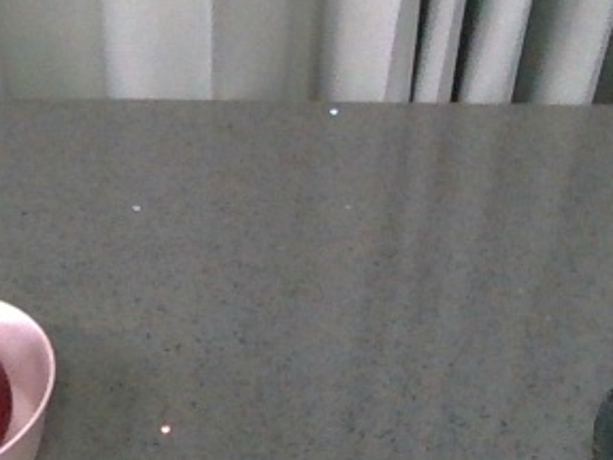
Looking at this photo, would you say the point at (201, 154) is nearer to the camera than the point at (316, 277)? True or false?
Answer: False.
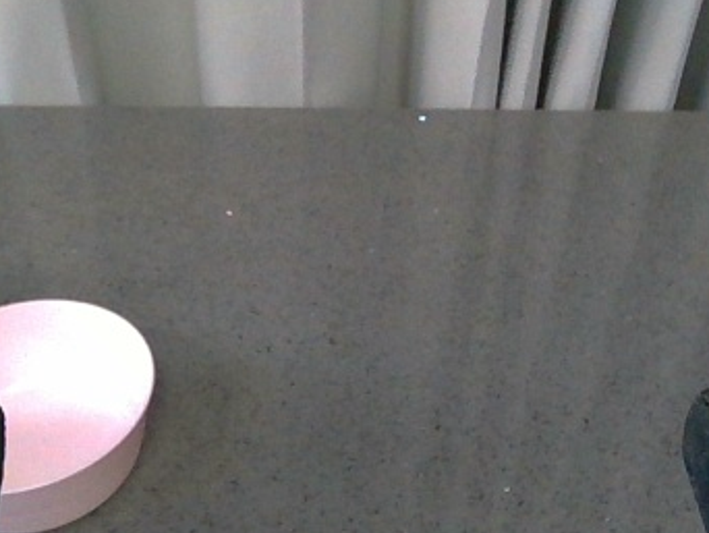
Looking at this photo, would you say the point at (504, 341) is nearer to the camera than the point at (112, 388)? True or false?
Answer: False.
